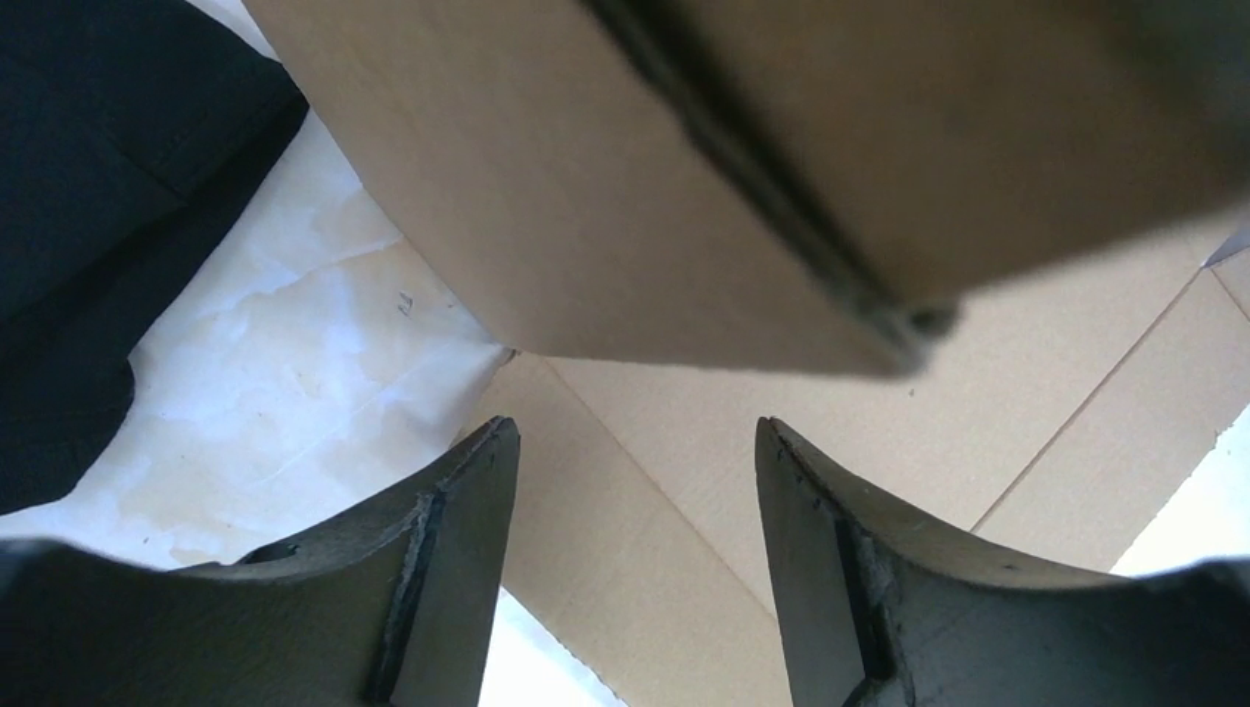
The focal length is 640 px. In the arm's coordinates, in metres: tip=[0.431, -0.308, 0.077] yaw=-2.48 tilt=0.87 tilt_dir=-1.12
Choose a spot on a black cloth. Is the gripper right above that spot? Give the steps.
Black cloth: pixel (154, 114)
Going straight down, the gripper lands at: (592, 408)
Offset right in the picture ≈ -0.111 m
Offset up in the picture ≈ 0.076 m
Picture right, in the arm's axes = (cos(yaw), sin(yaw)) = (cos(-2.48), sin(-2.48)) = (-0.789, -0.614)
Picture up, in the arm's axes = (-sin(yaw), cos(yaw)) = (0.614, -0.789)
Move = offset right · picture right + offset up · picture up = -0.111 · (-0.789, -0.614) + 0.076 · (0.614, -0.789) = (0.134, 0.008) m
New position = tip + move = (0.431, -0.308) + (0.134, 0.008) = (0.565, -0.300) m
Distance to move = √(0.134² + 0.008²) = 0.134 m
Lined up (within 0.02 m)? 0.134 ≥ 0.02, so no
